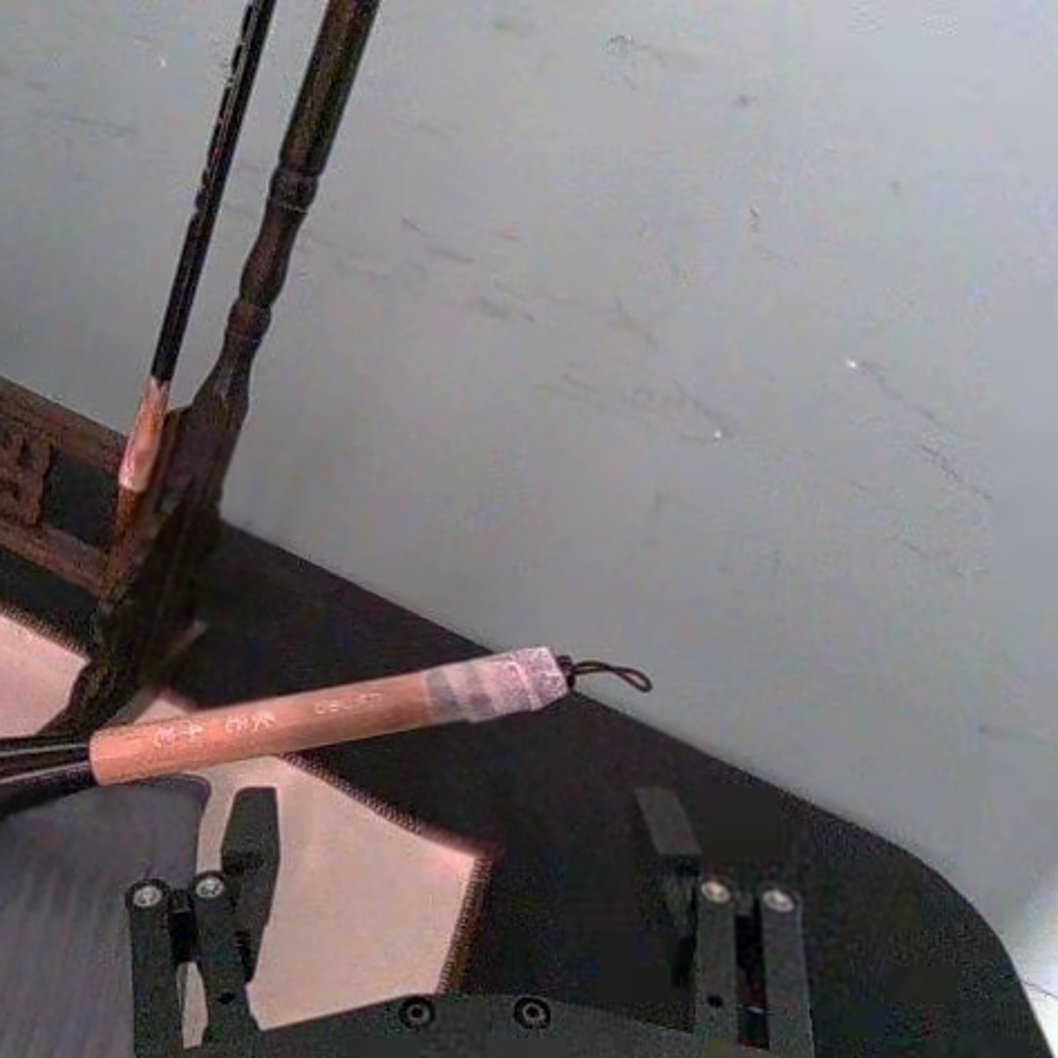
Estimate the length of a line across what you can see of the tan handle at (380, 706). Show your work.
Physical size: about 11.3 cm
Endpoints: (90, 759), (561, 674)
Size in the image = sqrt((561 - 90)^2 + (759 - 674)^2) = 479 px
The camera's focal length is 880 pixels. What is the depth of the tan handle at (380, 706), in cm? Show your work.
Distance = focal length * physical size / size in the image = 880 * 11.3 / 479 = 20.8 cm
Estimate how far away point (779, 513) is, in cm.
41.3
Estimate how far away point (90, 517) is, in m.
0.314
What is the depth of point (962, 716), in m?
0.422
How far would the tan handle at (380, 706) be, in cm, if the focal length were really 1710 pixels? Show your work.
Distance = focal length * physical size / size in the image = 1710 * 11.3 / 479 = 40.3 cm
